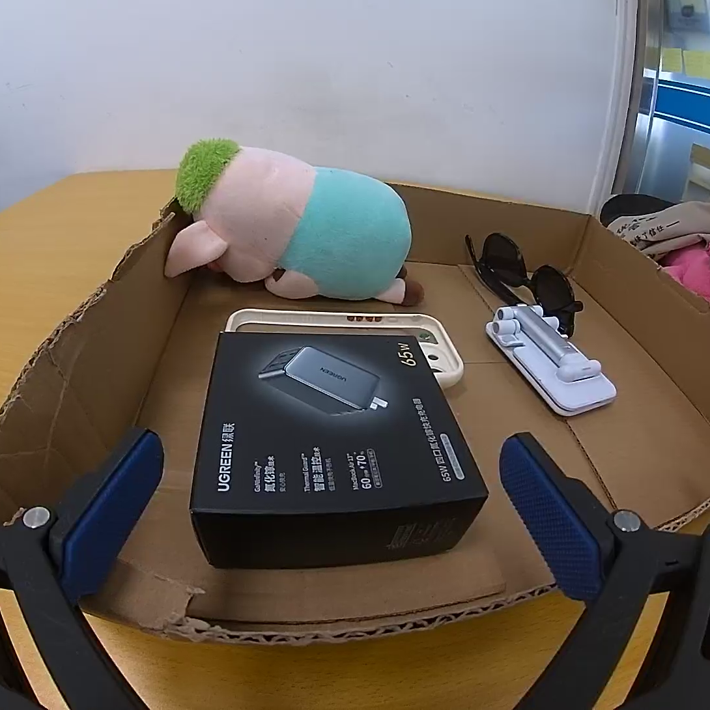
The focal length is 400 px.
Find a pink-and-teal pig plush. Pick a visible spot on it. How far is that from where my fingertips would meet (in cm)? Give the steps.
Where the fingertips would meet: pixel (327, 418), depth ~ 13.1 cm
Pink-and-teal pig plush: pixel (302, 228), depth ~ 26.9 cm
Ahead = object depth - fingertip depth = 26.9 - 13.1 = 13.8 cm
Right of the fingertips ~ -1.7 cm
Down from the fingertips ~ -9.2 cm
Total distance = sqrt(ahead**2 + right**2 + down**2) = sqrt(13.8**2 + (-1.7)**2 + (-9.2)**2) = 16.7 cm
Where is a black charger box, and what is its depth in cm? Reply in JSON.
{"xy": [335, 455], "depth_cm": 13.2}
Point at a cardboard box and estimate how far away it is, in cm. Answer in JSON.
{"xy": [132, 355], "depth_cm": 19.4}
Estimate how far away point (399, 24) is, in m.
0.654
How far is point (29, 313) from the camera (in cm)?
27.2
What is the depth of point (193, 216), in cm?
26.8
